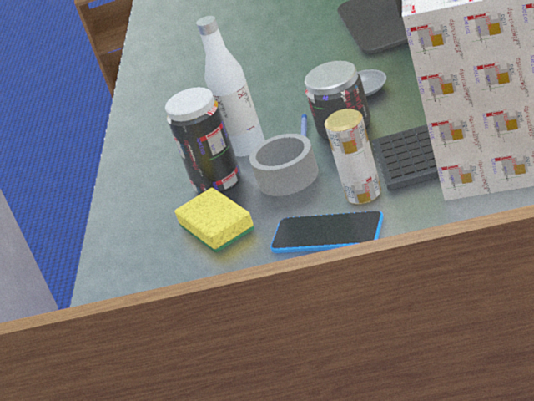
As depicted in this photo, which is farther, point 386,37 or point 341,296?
point 386,37

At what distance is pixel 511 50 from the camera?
4.889ft

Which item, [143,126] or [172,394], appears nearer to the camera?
[172,394]

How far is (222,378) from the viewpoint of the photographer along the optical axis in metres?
1.284

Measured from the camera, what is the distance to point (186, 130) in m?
1.741

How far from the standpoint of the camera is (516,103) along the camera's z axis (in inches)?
60.40

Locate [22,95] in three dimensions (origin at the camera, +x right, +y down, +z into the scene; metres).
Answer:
(-0.944, -0.404, 4.515)

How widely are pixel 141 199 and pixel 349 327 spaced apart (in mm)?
690

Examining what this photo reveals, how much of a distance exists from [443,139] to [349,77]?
266mm

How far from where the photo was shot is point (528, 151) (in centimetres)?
157.6

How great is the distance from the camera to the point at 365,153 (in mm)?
1640

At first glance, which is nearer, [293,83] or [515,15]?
[515,15]

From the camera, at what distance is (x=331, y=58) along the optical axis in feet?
6.788

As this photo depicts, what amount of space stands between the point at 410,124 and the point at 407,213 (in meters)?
0.233

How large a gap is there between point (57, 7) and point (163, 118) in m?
3.252

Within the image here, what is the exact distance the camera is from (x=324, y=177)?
5.794 ft

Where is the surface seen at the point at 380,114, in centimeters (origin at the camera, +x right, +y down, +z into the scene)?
(18.0, -13.7, 186.9)
